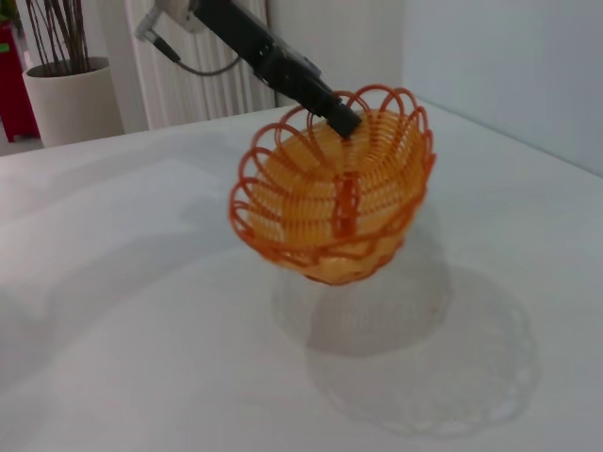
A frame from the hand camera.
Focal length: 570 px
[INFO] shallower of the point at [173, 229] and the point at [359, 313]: the point at [359, 313]
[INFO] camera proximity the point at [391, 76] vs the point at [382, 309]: the point at [382, 309]
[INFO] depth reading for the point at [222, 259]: 455 mm
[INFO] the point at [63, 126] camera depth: 1867 mm
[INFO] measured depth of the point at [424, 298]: 391 mm
